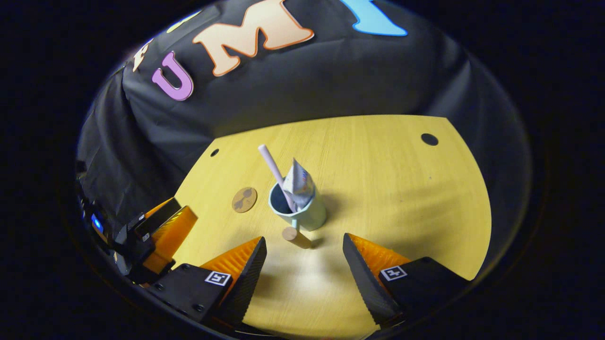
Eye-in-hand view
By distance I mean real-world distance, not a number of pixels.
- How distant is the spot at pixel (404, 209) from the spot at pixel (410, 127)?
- 0.311 m.
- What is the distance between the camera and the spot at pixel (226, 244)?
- 0.304 m.
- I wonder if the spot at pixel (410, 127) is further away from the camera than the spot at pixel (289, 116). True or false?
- False.
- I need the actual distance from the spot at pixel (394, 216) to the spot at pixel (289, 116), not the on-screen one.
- 0.510 m.
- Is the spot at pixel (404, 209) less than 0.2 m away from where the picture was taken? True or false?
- False.
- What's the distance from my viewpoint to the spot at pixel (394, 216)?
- 0.237 m.
